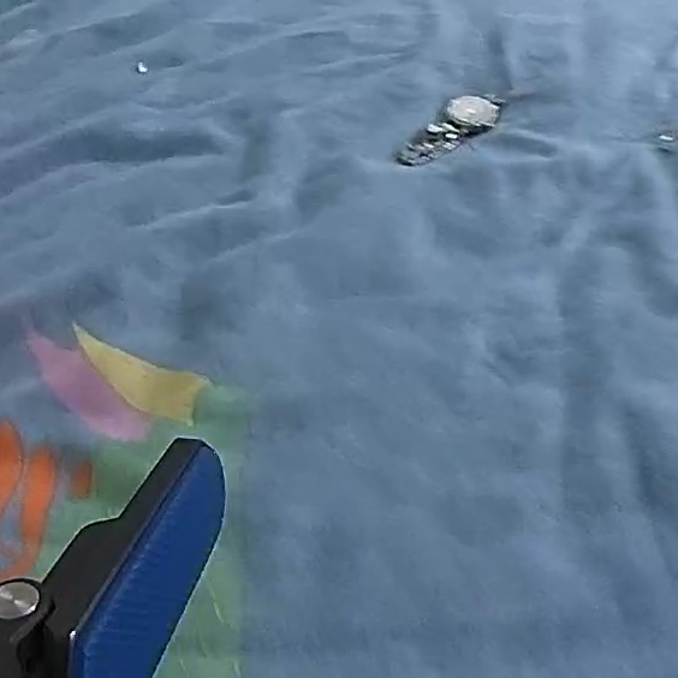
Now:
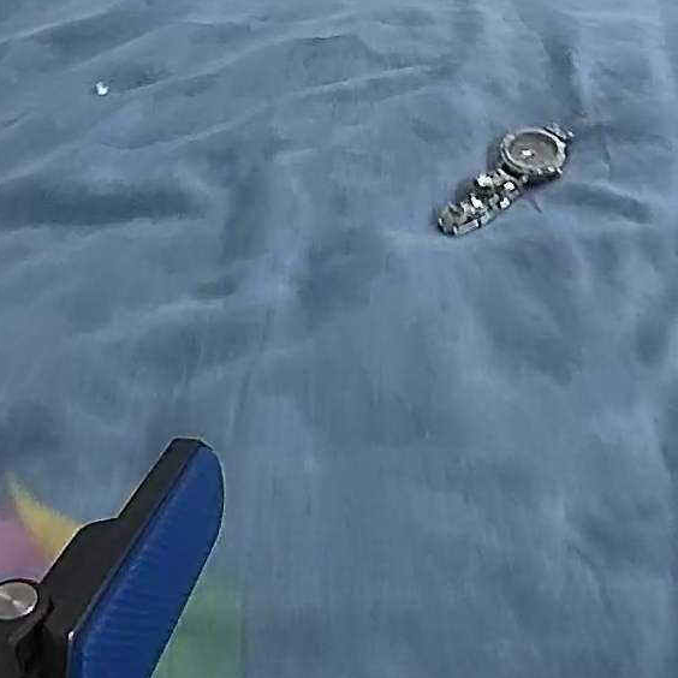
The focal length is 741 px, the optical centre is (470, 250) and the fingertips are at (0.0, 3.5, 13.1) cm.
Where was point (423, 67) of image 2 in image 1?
[392, 54]
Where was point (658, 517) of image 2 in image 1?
[554, 348]
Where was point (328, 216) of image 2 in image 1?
[319, 151]
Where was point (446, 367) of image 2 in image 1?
[401, 248]
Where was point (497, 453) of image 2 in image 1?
[434, 299]
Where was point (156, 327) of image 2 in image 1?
[190, 218]
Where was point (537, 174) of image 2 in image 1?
[475, 126]
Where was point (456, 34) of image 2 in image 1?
[418, 31]
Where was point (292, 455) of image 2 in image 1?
[289, 303]
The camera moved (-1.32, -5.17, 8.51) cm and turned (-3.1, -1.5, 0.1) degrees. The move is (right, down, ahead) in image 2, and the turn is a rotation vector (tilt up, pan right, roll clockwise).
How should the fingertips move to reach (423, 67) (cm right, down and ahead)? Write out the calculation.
In image 1: (392, 54)
Lens distortion: too large to triangulate
Depth ≈ 29.7 cm
Right of the camera ≈ -1.9 cm
Down from the camera ≈ -7.5 cm
From the fingertips = (right, down, depth) - fingertips = (-1.9, -7.5, 29.7) - (0.0, 3.5, 13.1) = (-1.9, -11.0, 16.6) cm
Between the fingers? no
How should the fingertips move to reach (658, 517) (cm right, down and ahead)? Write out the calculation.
In image 1: (554, 348)
Lens distortion: too large to triangulate
Depth ≈ 18.8 cm
Right of the camera ≈ 5.1 cm
Down from the camera ≈ 7.3 cm
From the fingertips = (right, down, depth) - fingertips = (5.1, 7.3, 18.8) - (0.0, 3.5, 13.1) = (5.1, 3.8, 5.7) cm
Between the fingers? no
